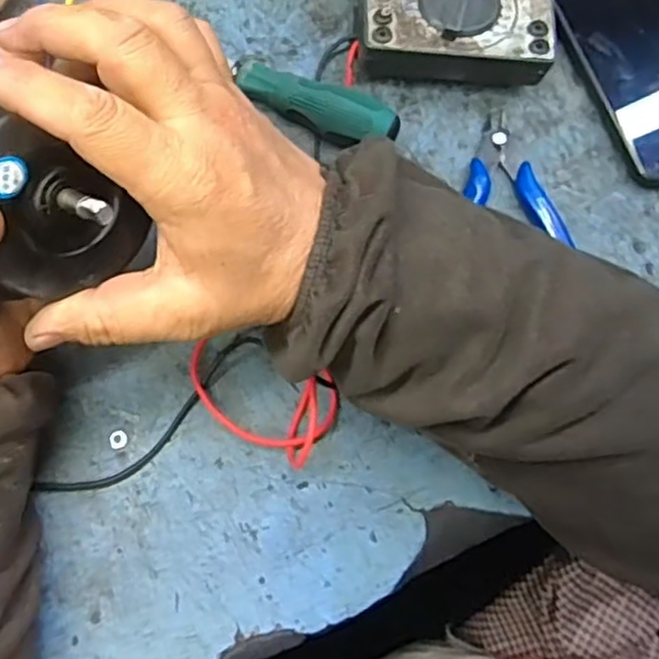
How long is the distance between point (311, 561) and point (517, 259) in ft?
0.574

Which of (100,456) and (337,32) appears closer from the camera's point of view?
(100,456)

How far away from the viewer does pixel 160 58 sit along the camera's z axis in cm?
22.3

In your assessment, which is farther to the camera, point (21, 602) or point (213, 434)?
point (213, 434)

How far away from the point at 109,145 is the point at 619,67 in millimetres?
341

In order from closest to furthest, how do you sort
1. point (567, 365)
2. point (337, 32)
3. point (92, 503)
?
point (567, 365)
point (92, 503)
point (337, 32)

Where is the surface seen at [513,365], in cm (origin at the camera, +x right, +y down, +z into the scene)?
(6.9, 1.0, 29.4)

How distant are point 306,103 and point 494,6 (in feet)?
0.409

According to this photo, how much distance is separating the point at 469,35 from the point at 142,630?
35.3cm

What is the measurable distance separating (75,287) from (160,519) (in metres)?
0.150

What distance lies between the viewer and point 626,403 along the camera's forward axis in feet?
0.997

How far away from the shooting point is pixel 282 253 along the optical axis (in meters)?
0.265

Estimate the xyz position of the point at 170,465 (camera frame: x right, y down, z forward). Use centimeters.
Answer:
(-8.5, 6.6, 36.3)

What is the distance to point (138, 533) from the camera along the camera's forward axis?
355 mm

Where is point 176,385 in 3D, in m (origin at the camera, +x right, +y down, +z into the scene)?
(-0.085, 0.028, 0.370)

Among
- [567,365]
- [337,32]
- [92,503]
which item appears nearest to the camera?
[567,365]

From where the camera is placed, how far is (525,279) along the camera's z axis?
0.299m

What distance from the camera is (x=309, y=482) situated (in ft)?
1.211

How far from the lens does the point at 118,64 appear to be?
0.218 m

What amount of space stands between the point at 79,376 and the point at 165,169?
177 millimetres

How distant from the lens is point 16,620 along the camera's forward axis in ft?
0.997

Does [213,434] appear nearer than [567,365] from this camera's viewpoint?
No

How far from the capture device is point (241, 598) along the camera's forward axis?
354 mm
